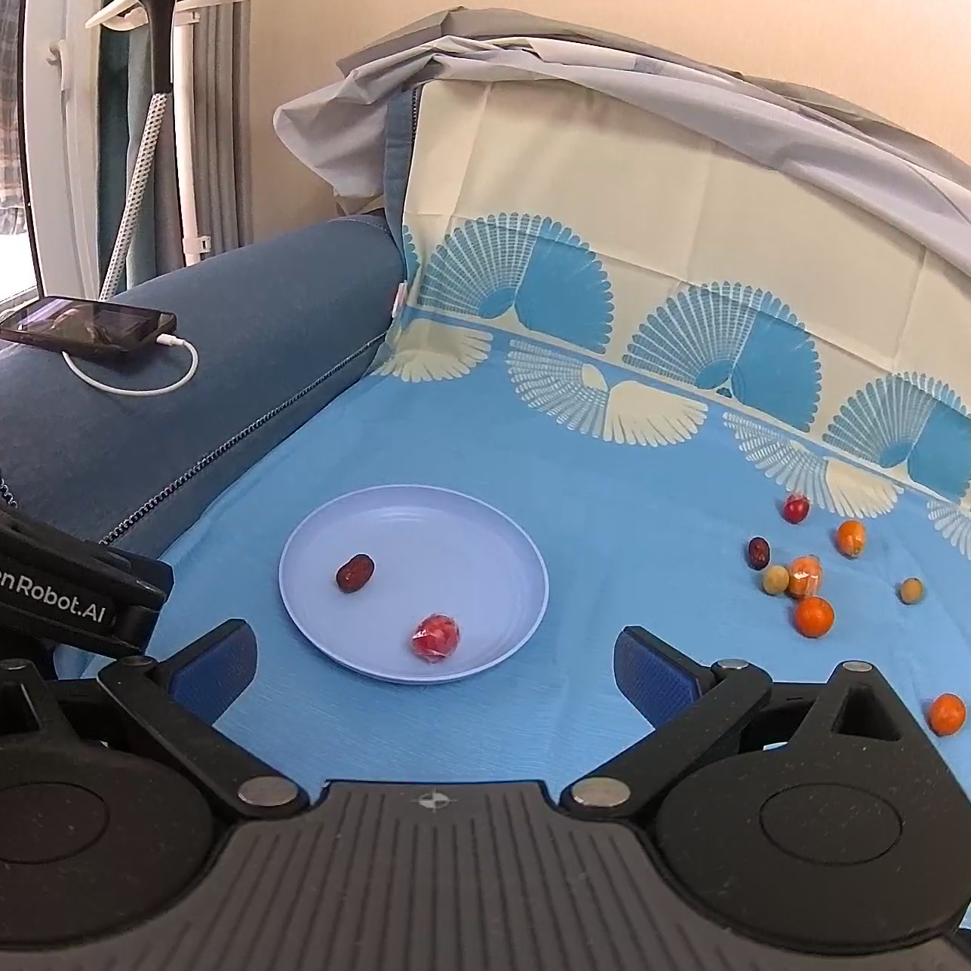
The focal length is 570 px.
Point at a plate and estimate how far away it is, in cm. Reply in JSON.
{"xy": [442, 550], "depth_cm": 45.7}
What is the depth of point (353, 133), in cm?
70.4
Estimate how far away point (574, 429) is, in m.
0.63
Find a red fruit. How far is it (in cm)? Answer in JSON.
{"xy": [438, 635], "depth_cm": 36.2}
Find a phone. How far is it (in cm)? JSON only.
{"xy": [94, 329], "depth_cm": 37.6}
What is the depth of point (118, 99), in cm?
68.6
